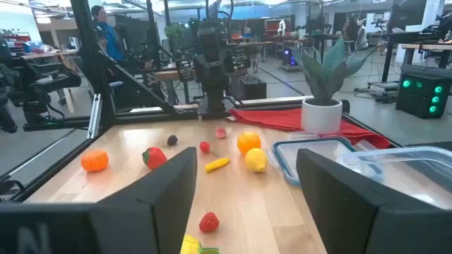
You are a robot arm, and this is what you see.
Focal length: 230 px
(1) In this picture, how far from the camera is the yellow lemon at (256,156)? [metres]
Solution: 0.434 m
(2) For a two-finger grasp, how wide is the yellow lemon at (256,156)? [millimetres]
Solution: 41 mm
